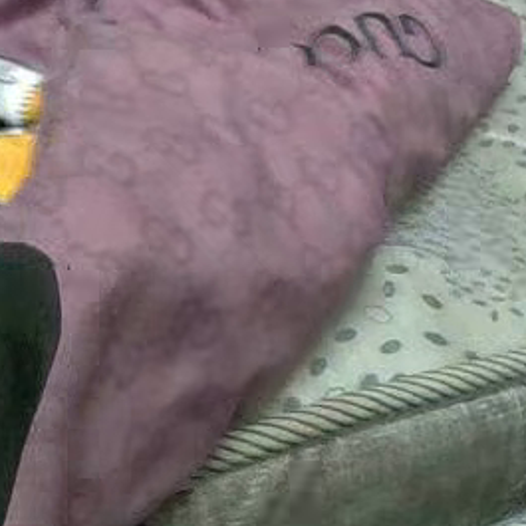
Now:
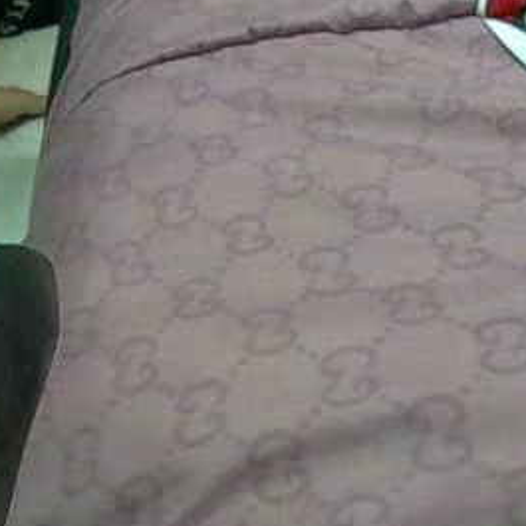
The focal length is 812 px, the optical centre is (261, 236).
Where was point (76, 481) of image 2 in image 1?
out of view
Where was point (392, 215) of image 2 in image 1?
out of view
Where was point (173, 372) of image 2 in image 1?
out of view
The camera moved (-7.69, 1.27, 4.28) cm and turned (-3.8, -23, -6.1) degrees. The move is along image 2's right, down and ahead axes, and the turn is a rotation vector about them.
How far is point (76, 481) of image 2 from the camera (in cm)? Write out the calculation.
Same point in image 1: out of view, so can't triangulate
Depth ≈ 18.8 cm
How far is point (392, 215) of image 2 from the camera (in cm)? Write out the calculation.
Same point in image 1: out of view, so can't triangulate
Depth ≈ 21.4 cm
